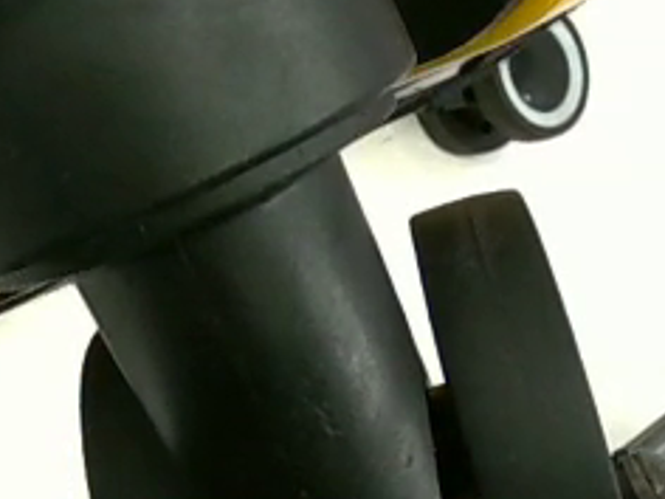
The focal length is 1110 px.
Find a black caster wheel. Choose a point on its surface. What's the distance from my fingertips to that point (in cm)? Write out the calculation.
Where the fingertips would meet: pixel (415, 474), depth ≈ 14.9 cm
Black caster wheel: pixel (522, 410), depth ≈ 10.9 cm
Ahead = object depth - fingertip depth = 10.9 - 14.9 = -4.0 cm
Right of the fingertips ≈ 1.2 cm
Down from the fingertips ≈ -1.1 cm
Total distance = sqrt(ahead^2 + right^2 + down^2) = sqrt((-4.0)^2 + 1.2^2 + (-1.1)^2) = 4.3 cm
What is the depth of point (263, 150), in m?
0.08
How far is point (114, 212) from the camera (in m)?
0.08
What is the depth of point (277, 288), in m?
0.09
